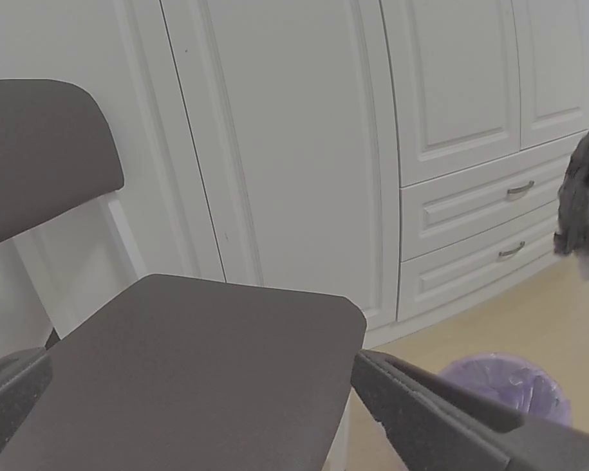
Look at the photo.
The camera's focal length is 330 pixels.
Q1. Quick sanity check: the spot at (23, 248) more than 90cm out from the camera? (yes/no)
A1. no

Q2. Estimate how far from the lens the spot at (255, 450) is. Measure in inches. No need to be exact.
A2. roughly 10in

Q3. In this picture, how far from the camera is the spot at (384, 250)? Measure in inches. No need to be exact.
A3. roughly 31in

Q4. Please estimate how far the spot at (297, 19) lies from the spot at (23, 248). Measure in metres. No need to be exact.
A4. roughly 0.68m

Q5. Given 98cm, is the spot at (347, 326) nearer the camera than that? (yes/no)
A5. yes

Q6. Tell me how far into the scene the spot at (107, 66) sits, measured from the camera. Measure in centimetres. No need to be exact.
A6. roughly 44cm

